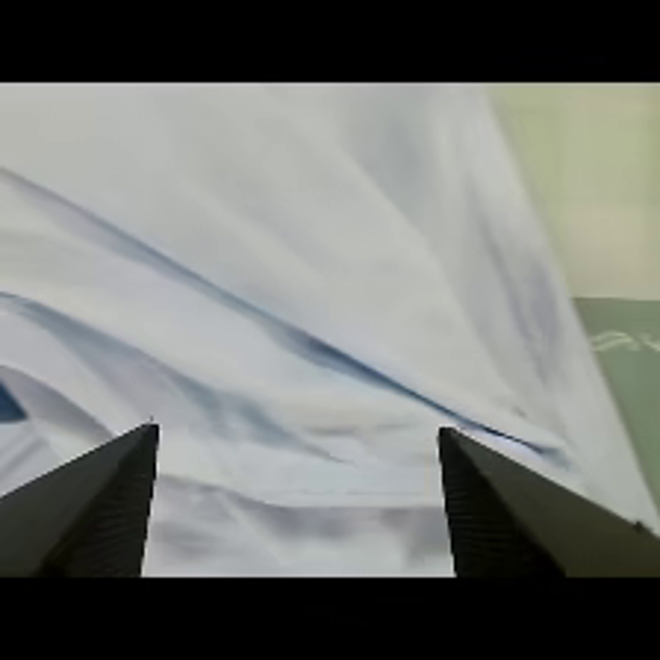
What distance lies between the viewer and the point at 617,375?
314mm

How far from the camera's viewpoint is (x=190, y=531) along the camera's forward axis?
0.948ft

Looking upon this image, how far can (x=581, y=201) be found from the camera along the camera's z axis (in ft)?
1.002

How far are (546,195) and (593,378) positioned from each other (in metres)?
0.081

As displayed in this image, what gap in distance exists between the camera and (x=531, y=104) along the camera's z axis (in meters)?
0.297

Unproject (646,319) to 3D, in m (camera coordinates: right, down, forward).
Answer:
(0.151, -0.010, 0.315)

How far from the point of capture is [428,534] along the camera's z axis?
30.3cm

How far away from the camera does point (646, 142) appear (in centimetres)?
30.7

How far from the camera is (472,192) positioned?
28.6cm

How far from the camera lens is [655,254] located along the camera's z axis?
12.30 inches

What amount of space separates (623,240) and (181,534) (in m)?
0.227

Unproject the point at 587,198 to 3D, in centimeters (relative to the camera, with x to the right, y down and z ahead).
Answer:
(12.1, -6.2, 30.6)

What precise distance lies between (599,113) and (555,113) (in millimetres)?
20

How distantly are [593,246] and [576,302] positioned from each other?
2.6 centimetres

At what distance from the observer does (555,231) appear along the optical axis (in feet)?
0.999

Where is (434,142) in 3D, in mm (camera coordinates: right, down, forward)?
(50, -79, 281)

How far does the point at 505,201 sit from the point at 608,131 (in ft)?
0.198

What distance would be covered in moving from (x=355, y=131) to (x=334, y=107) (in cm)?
1.2
